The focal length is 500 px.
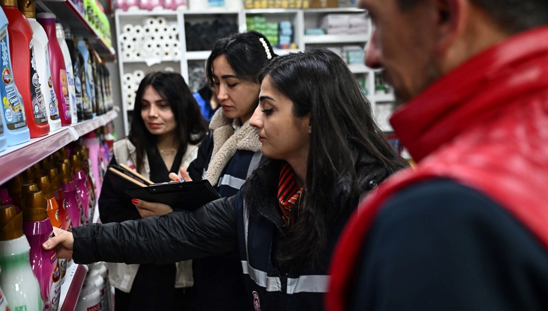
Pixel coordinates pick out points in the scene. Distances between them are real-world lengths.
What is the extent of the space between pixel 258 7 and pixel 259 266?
472cm

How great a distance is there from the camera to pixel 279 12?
591 cm

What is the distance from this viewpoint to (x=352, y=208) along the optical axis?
133 cm

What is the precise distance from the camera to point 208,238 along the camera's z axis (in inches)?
64.1

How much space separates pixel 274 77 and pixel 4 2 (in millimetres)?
736

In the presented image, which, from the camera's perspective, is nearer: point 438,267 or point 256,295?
point 438,267

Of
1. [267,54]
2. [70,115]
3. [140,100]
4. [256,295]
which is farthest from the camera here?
[140,100]

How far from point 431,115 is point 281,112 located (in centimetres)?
95

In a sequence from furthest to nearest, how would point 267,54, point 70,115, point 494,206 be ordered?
point 267,54 > point 70,115 > point 494,206

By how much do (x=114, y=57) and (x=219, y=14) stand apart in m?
1.94

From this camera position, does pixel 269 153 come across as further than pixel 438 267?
Yes

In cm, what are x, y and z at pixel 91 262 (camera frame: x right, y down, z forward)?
(-58, 34, 158)

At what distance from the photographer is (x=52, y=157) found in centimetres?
200

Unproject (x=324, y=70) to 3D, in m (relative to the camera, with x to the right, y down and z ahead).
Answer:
(0.15, -0.25, 1.44)

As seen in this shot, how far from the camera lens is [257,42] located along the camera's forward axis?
218cm

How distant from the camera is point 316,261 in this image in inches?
50.9

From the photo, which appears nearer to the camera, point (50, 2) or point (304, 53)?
point (304, 53)

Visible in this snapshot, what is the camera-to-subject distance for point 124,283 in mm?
2445

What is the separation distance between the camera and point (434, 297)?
1.50 ft

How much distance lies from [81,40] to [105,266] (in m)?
1.15

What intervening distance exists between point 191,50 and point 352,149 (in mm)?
4495

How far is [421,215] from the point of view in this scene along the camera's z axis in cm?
45

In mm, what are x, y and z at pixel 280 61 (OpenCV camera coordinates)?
(19, -294, 1545)
